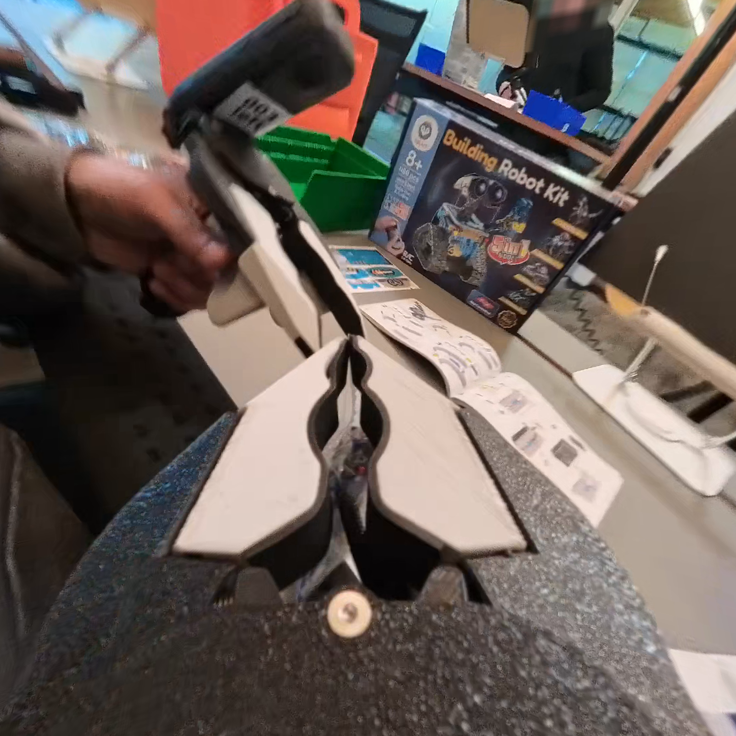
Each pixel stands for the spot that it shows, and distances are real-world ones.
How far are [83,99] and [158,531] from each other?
899mm

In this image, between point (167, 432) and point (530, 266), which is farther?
point (530, 266)

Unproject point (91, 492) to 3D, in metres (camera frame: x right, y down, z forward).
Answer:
(-0.172, 0.078, 0.219)

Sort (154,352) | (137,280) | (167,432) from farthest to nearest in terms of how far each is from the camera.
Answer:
(137,280) > (154,352) > (167,432)

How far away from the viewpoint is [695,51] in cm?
191.2

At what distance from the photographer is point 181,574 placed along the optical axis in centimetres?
5.8

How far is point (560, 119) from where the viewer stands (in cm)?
189.7

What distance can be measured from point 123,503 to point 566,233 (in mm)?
585

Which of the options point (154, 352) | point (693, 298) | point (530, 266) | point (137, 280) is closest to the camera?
point (154, 352)

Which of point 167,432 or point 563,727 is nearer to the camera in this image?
point 563,727

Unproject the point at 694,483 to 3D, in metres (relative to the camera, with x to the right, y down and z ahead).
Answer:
(0.423, 0.154, 0.495)

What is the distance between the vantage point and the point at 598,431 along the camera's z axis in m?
0.508

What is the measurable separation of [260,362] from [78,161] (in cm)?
19.5

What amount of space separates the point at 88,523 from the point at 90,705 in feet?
0.795

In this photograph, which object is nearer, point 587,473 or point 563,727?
point 563,727

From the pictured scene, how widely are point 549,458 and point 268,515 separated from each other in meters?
0.412

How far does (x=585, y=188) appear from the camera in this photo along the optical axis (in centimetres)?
49.5

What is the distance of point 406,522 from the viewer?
0.222 feet

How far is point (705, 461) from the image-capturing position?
0.547m

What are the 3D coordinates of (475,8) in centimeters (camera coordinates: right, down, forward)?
(49.2, -166.9, 180.7)

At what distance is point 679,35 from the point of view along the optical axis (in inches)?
142.05

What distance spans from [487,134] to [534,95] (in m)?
1.756

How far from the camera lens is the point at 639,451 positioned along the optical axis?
50.9cm
